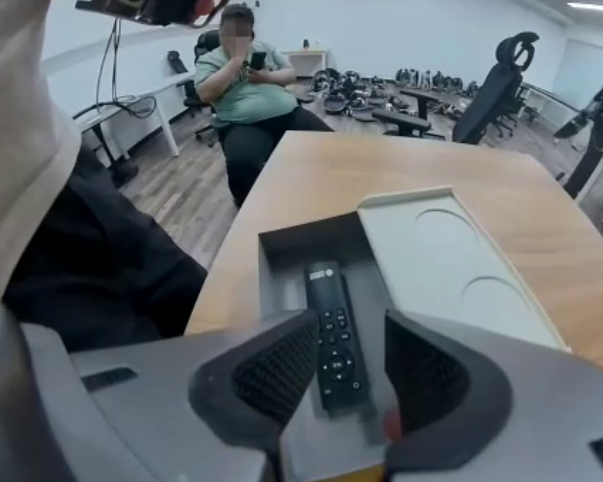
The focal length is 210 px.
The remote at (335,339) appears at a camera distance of 199 millimetres.
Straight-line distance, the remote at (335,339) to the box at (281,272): 114 millimetres.
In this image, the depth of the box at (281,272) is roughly 283 millimetres.
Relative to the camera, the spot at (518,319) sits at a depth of 129 millimetres.
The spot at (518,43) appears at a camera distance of 297 millimetres.
